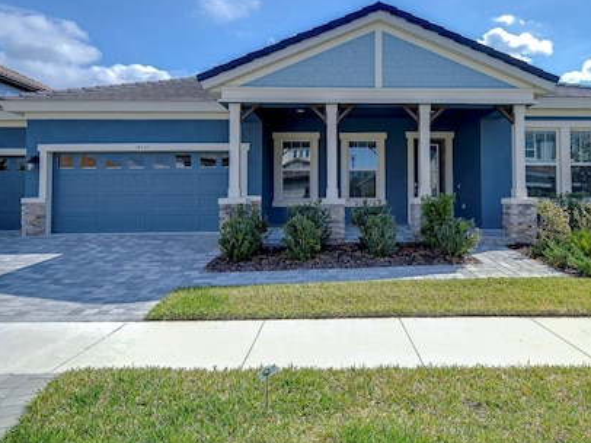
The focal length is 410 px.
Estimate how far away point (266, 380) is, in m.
3.055
